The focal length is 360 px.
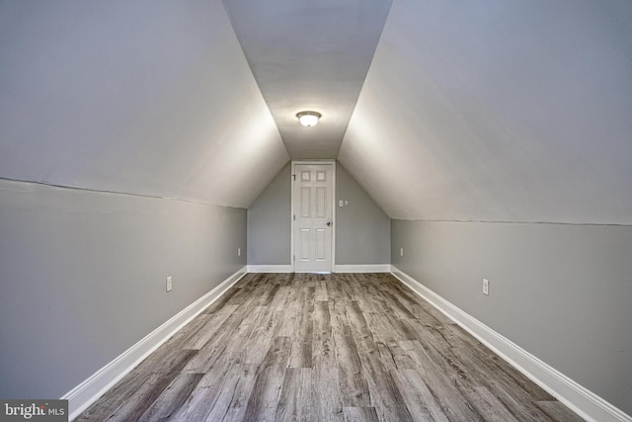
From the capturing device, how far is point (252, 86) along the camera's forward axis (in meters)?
2.74

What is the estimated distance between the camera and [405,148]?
10.4 feet

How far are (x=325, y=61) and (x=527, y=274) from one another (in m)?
1.91

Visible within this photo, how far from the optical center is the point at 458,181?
2742mm

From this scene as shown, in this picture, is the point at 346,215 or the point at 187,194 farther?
the point at 346,215

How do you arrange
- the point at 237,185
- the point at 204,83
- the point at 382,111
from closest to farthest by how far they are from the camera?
the point at 204,83
the point at 382,111
the point at 237,185

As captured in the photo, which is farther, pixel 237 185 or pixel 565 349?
pixel 237 185

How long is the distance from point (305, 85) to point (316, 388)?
2.15 metres

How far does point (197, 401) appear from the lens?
1856 mm

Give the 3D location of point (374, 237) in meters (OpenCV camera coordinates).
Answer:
(1.02, 0.46, 6.20)

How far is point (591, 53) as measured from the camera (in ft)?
3.85

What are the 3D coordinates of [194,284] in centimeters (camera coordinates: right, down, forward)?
(-120, 72, 351)

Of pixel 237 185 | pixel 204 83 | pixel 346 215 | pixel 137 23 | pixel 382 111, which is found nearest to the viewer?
pixel 137 23

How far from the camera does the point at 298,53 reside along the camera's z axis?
2311 mm

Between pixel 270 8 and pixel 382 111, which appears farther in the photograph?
pixel 382 111

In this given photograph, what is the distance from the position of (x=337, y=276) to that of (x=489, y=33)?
4712 mm

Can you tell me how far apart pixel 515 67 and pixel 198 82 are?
5.41ft

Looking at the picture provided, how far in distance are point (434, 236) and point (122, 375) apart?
3.22 m

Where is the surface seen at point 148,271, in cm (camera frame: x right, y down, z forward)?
(-119, 43, 254)

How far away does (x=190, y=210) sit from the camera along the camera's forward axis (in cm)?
339

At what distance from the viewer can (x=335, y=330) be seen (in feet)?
9.98

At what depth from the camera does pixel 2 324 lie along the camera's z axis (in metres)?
1.35

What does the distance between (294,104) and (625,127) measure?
2.46m
